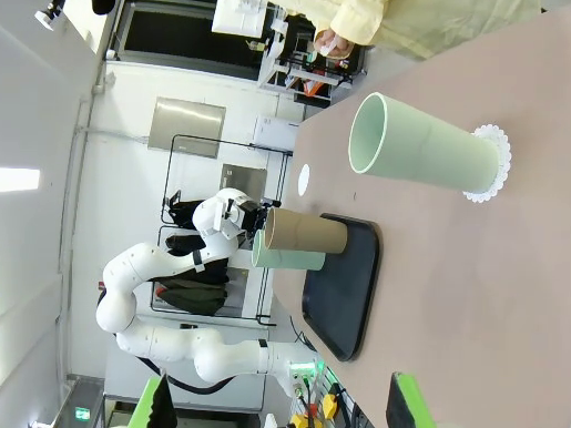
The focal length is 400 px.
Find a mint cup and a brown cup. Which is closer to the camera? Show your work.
Mint cup: pixel (397, 140), depth ≈ 35.7 cm
Brown cup: pixel (292, 231), depth ≈ 77.0 cm
Compare the depths: 35.7 < 77.0
Closer to the camera: mint cup
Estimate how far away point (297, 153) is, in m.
1.268
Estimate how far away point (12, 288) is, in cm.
288.0
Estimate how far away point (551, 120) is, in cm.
31.2
